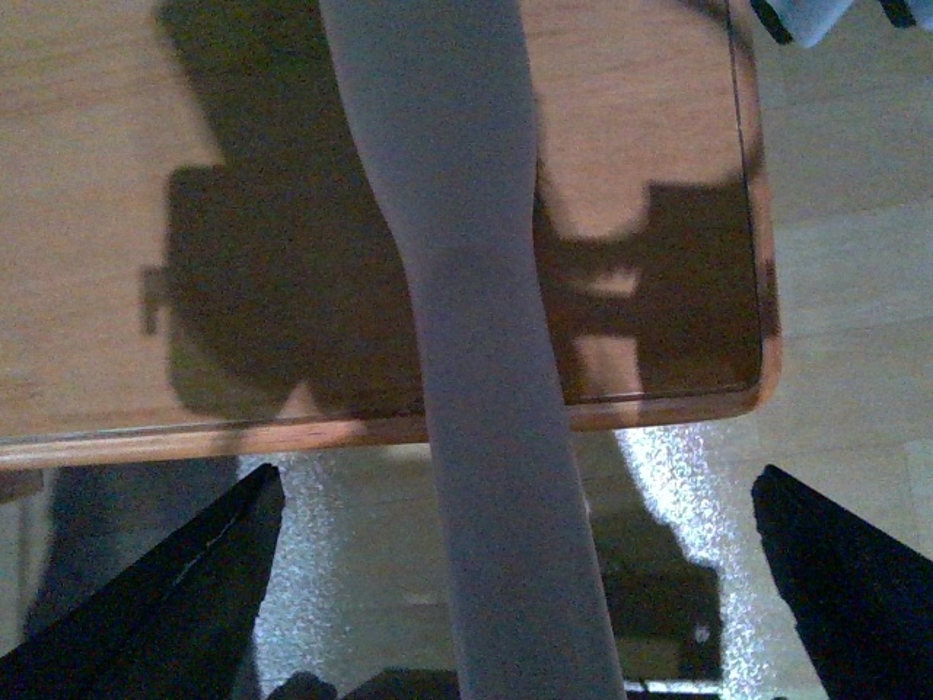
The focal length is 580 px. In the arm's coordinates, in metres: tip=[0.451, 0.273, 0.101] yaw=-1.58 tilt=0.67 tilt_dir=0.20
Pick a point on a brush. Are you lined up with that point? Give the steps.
Brush: at (459, 290)
Spot straight below the gripper: (512, 487)
Error right in the image ~ -0.010 m
Error up in the image ~ 0.036 m
Image right, in the arm's axes = (cos(yaw), sin(yaw)) = (cos(-1.58), sin(-1.58)) = (-0.009, -1.000)
Image up, in the arm's axes = (-sin(yaw), cos(yaw)) = (1.000, -0.009)
Move = error right * image right + error up * image up = -0.010 * (-0.009, -1.000) + 0.036 * (1.000, -0.009) = (0.036, 0.010) m
Goal = tip + move = (0.451, 0.273) + (0.036, 0.010) = (0.487, 0.283) m
Distance to move = sqrt(0.036**2 + 0.010**2) = 0.037 m
Lined up (within 0.02 m)? 0.037 >= 0.02, so no
